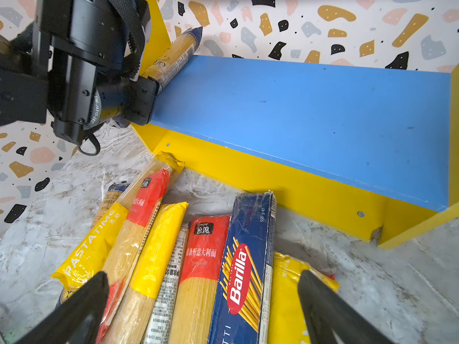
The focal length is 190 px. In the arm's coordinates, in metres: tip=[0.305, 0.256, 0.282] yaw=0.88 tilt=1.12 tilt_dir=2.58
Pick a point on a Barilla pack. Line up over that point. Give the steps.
Barilla pack: at (239, 324)
Spot straight below the gripper: (240, 305)
Gap right in the picture ≈ -0.004 m
Gap up in the picture ≈ -0.019 m
Picture right, in the arm's axes = (cos(yaw), sin(yaw)) = (cos(0.88), sin(0.88)) = (0.637, 0.771)
Picture up, in the arm's axes = (-sin(yaw), cos(yaw)) = (-0.771, 0.637)
Move = gap right · picture right + gap up · picture up = -0.004 · (0.637, 0.771) + (-0.019) · (-0.771, 0.637) = (0.012, -0.015) m
Goal = tip + move = (0.305, 0.256) + (0.012, -0.015) = (0.317, 0.241) m
Distance to move = √(0.012² + (-0.015)²) = 0.019 m
Lined up already (within 0.02 m)? 0.019 < 0.02, so yes
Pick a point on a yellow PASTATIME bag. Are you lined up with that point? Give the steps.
Yellow PASTATIME bag: at (287, 322)
Spot straight below the gripper: (240, 305)
Gap right in the picture ≈ 0.053 m
Gap up in the picture ≈ -0.017 m
Picture right, in the arm's axes = (cos(yaw), sin(yaw)) = (cos(0.88), sin(0.88)) = (0.637, 0.771)
Picture up, in the arm's axes = (-sin(yaw), cos(yaw)) = (-0.771, 0.637)
Move = gap right · picture right + gap up · picture up = 0.053 · (0.637, 0.771) + (-0.017) · (-0.771, 0.637) = (0.047, 0.030) m
Goal = tip + move = (0.305, 0.256) + (0.047, 0.030) = (0.352, 0.286) m
Distance to move = √(0.047² + 0.030²) = 0.056 m
Lined up (within 0.02 m)? 0.056 ≥ 0.02, so no
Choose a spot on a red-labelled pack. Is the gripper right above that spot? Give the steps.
Red-labelled pack: at (208, 227)
Spot straight below the gripper: (240, 305)
Gap right in the picture ≈ -0.046 m
Gap up in the picture ≈ 0.110 m
Picture right, in the arm's axes = (cos(yaw), sin(yaw)) = (cos(0.88), sin(0.88)) = (0.637, 0.771)
Picture up, in the arm's axes = (-sin(yaw), cos(yaw)) = (-0.771, 0.637)
Move = gap right · picture right + gap up · picture up = -0.046 · (0.637, 0.771) + 0.110 · (-0.771, 0.637) = (-0.114, 0.035) m
Goal = tip + move = (0.305, 0.256) + (-0.114, 0.035) = (0.191, 0.291) m
Distance to move = √((-0.114)² + 0.035²) = 0.119 m
Lined up (within 0.02 m)? 0.119 ≥ 0.02, so no
